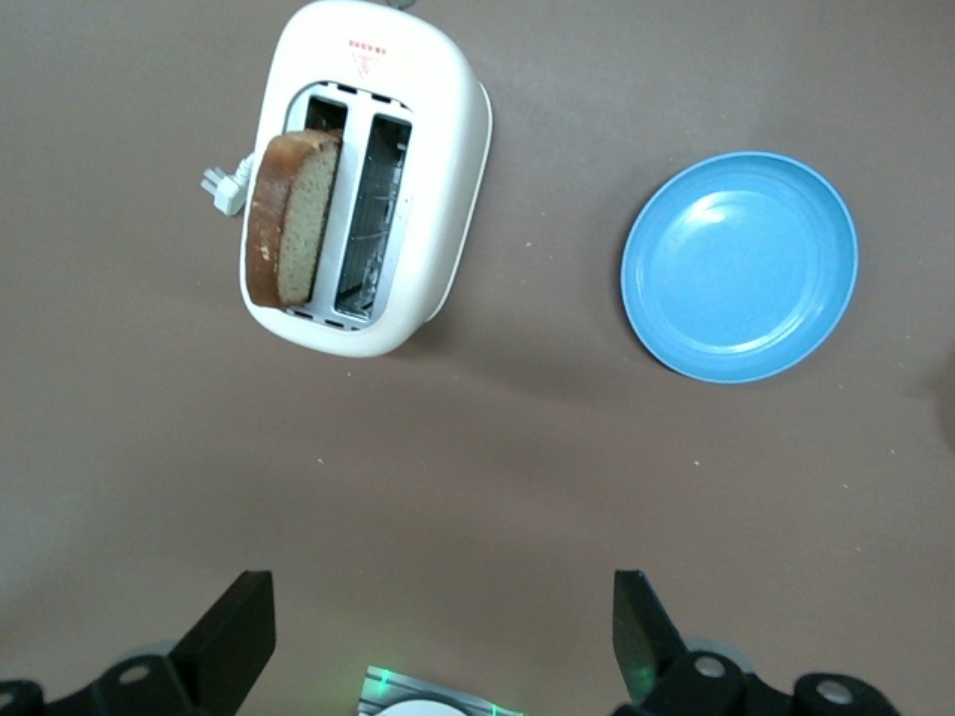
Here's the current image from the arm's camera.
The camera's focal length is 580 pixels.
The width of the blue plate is 19.8 cm.
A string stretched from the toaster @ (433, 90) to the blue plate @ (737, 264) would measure 31.1 cm.
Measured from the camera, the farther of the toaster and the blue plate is the blue plate.
